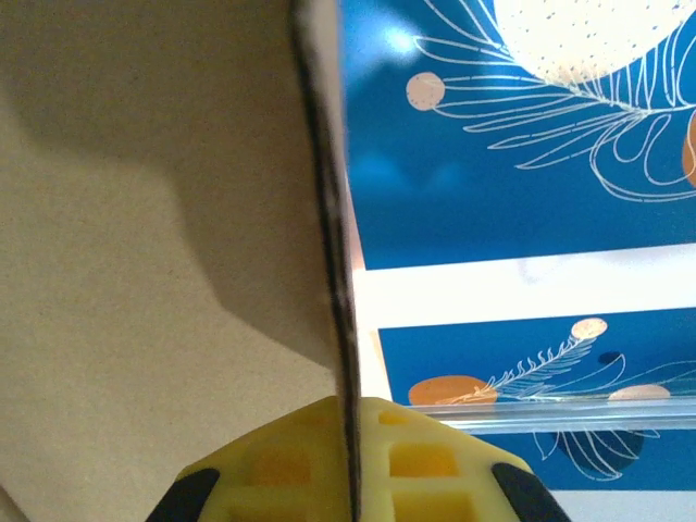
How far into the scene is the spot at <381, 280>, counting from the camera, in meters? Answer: 0.574 m
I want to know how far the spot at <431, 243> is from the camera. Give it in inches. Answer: 20.7 in
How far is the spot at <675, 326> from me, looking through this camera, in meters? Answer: 0.611 m
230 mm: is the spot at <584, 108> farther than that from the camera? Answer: Yep
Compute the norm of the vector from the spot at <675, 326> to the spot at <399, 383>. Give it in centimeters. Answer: 42.7 cm
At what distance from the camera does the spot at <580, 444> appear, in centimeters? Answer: 74.8 cm
